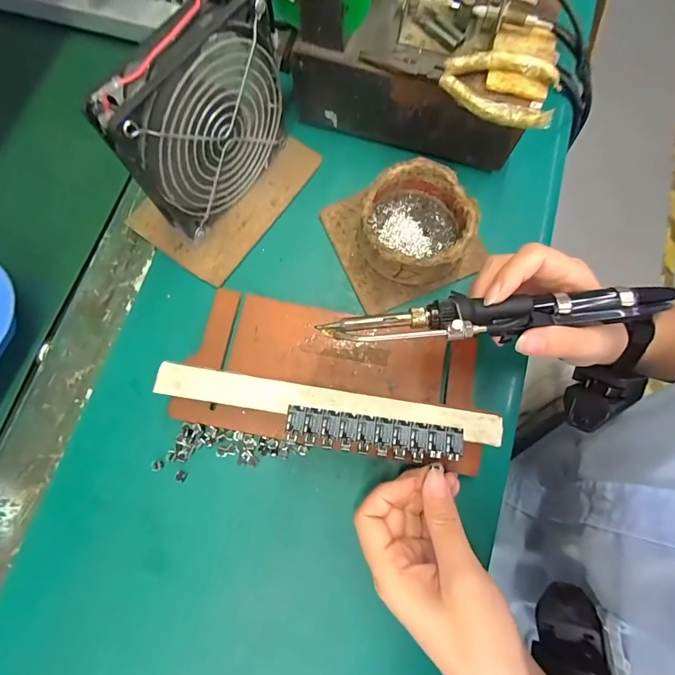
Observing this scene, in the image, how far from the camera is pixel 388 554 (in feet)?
0.70

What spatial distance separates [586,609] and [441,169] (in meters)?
0.30

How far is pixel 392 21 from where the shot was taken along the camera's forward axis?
0.930 feet

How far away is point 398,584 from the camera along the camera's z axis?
0.20 m

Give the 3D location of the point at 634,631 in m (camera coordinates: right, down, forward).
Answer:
(0.150, 0.149, 0.194)

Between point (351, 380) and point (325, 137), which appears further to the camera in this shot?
point (325, 137)

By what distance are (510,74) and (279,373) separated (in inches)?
10.27

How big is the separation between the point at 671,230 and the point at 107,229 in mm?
1504

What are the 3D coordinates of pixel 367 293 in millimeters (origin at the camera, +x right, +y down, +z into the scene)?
(23, -34, 299)

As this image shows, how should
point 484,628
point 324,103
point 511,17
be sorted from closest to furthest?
point 484,628
point 511,17
point 324,103

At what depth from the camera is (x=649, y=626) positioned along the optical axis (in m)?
0.19

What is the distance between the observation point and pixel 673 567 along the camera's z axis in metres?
0.19

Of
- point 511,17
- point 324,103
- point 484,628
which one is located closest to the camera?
point 484,628

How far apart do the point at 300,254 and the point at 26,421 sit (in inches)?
9.29

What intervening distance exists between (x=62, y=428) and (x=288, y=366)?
0.17 metres

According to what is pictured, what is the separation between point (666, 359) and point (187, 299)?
1.260ft

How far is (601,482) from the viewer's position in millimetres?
251

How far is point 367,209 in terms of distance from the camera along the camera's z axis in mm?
277

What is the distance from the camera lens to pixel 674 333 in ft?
0.98

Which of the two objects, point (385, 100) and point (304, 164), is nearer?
point (385, 100)

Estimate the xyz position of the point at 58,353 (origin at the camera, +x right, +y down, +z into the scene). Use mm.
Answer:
(-209, 12, 288)

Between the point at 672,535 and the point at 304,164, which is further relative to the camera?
the point at 304,164

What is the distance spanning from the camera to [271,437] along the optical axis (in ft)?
0.88
